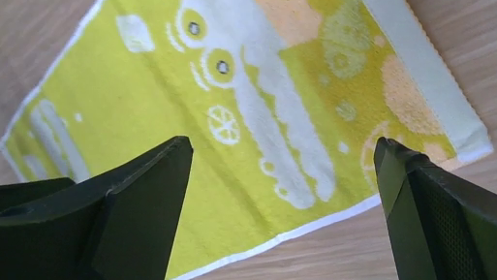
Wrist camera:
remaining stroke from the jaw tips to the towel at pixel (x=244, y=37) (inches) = 4.3
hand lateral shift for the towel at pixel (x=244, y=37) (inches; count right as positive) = -1.0
